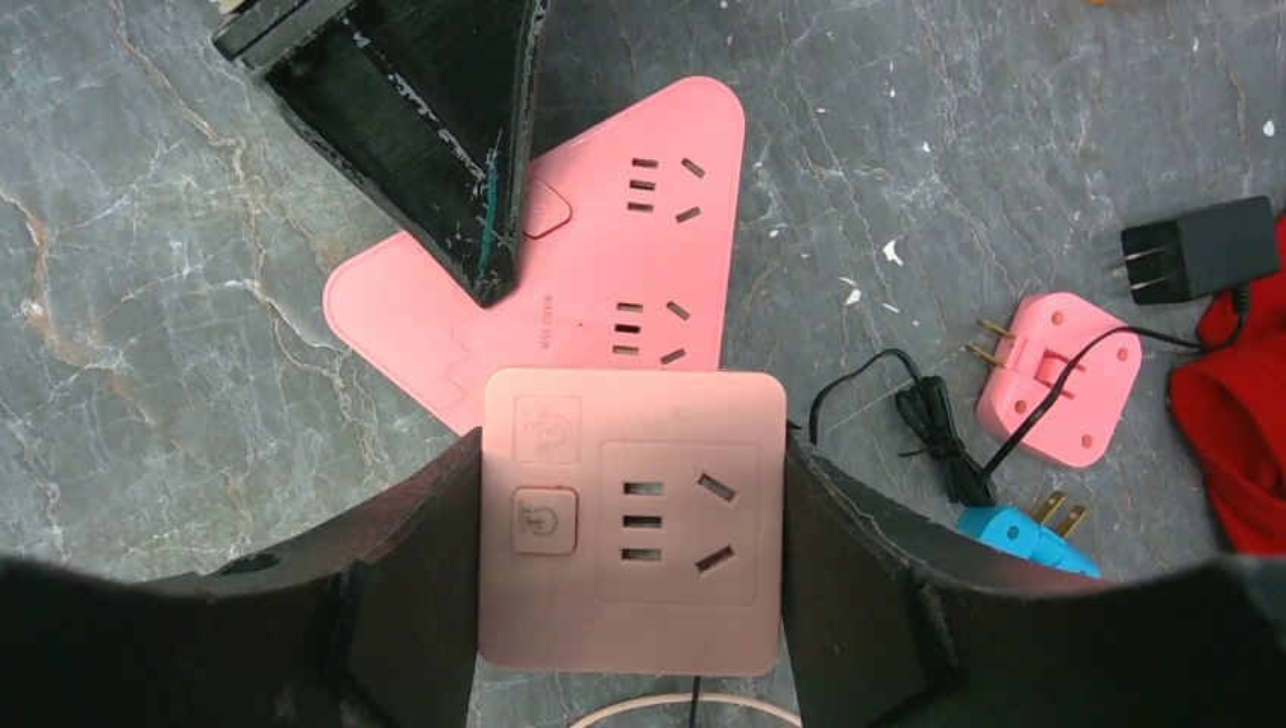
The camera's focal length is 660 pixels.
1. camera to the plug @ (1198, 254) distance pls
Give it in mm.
267
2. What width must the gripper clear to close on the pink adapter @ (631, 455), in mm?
57
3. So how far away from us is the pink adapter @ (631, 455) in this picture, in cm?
12.5
